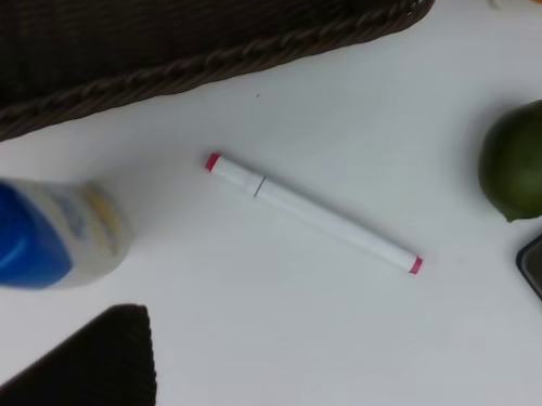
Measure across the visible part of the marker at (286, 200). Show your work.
Physical span ≈ 15.6 cm
Endpoints: (208, 161), (420, 267)
Span in pixels = √((420 - 208)² + (267 - 161)²) = 237 px
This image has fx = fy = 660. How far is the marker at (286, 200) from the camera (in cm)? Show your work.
Distance from the camera = focal length · physical span / span in pixels = 660 · 15.6 / 237 = 43.4 cm
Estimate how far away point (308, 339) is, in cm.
43.2
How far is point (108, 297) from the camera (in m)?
0.421
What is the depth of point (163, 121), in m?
0.429
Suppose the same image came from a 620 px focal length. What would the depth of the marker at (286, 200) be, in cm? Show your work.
Distance from the camera = focal length · physical span / span in pixels = 620 · 15.6 / 237 = 40.8 cm
